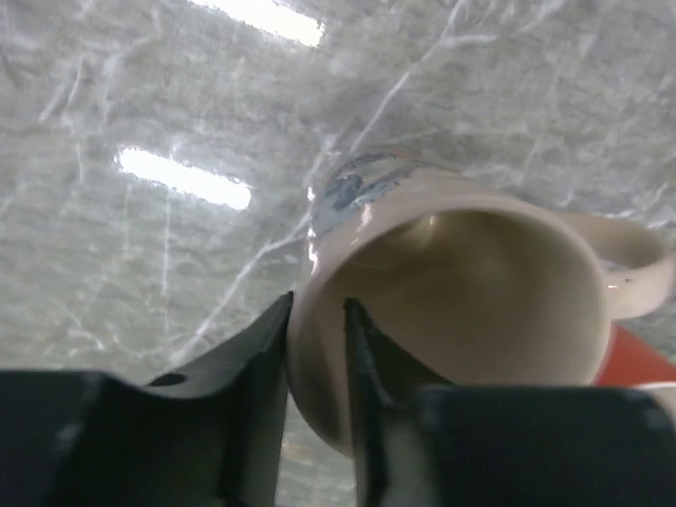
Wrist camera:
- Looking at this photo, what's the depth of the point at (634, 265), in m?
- 0.135 m
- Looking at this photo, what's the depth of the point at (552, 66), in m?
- 0.217 m
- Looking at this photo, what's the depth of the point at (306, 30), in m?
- 0.203 m
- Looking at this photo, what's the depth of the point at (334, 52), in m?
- 0.207 m
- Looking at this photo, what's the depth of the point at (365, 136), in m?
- 0.225 m
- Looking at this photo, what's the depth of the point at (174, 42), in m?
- 0.201 m
